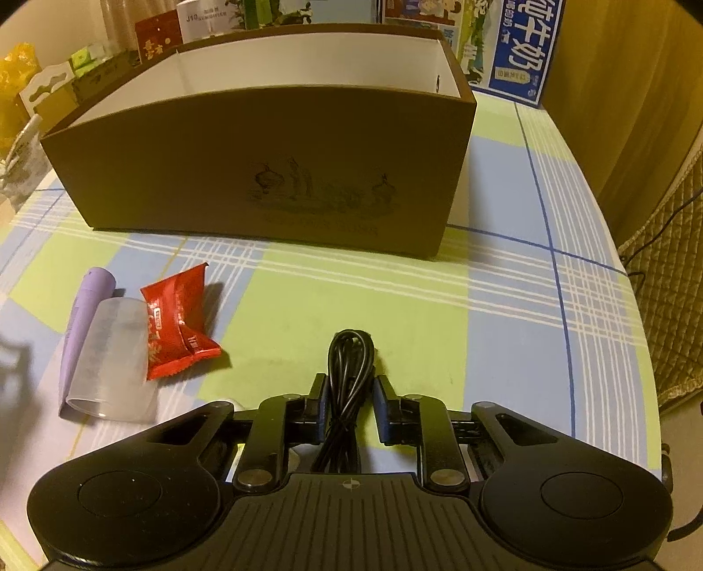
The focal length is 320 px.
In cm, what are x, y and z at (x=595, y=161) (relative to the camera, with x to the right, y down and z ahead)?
(55.0, -31.9, 53.4)

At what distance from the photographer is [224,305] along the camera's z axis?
0.678 ft

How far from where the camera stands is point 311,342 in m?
0.192

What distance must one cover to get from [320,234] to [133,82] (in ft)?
1.007

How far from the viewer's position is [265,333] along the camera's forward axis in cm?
19.5

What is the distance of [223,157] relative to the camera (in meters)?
0.176

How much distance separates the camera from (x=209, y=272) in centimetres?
22.3

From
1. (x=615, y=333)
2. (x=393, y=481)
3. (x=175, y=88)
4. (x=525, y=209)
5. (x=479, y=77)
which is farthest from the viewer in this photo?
(x=479, y=77)

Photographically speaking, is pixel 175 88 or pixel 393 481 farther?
pixel 175 88

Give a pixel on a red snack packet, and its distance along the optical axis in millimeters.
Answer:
[178, 321], 169 millimeters

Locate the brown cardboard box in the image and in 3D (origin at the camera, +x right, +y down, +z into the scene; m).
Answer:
(273, 176), at (-0.047, -0.077, 0.185)

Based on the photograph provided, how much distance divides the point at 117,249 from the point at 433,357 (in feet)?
0.905

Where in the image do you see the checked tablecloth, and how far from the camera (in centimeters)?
[396,316], 20.1 centimeters

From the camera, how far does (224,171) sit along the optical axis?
0.607 feet

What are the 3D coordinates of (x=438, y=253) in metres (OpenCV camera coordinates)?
(0.064, -0.036, 0.230)

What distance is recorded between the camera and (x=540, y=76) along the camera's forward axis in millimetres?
361

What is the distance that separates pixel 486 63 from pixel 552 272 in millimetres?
393

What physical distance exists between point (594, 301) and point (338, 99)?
0.229m

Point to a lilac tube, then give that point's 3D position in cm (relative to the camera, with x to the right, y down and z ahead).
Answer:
(81, 325), at (-17.9, 1.4, 16.5)

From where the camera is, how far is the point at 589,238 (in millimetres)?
244

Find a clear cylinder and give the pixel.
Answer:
(117, 356)

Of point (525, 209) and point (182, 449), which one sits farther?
point (525, 209)
